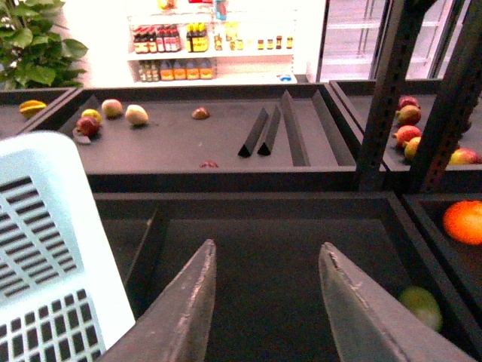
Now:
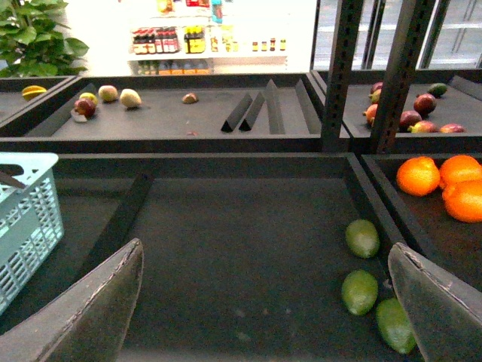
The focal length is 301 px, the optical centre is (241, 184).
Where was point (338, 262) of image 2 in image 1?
hidden
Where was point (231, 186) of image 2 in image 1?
[257, 230]
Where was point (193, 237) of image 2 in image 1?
[222, 302]
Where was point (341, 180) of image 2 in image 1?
[379, 222]
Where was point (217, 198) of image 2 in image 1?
[243, 247]
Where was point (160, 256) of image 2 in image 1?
hidden
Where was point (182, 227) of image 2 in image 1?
hidden
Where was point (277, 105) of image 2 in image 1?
[296, 124]
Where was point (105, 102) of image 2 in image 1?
[108, 118]
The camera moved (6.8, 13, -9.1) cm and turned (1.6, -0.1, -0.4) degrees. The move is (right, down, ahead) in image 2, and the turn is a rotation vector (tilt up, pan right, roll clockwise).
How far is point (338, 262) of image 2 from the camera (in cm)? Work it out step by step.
Match in image 1: hidden, so can't triangulate
Depth ~ 60.2 cm
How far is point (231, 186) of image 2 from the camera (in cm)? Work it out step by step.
Match in image 1: (257, 230)
Lens distortion: small
With the camera's turn undone = (257, 230) rotated by (-1.6, 0.1, 0.4) degrees = (257, 239)
Shift in y = 239 - 186 = 53 px
Pixels from centre = 239 - 184 = 55 px
Depth = (focal length * move down - pixels from centre * move ahead) / shift = (301 * 13 - 55 * (-9.1)) / 53 = (3913 - (-500.5)) / 53 = 4413.5 / 53 = 83.3 cm
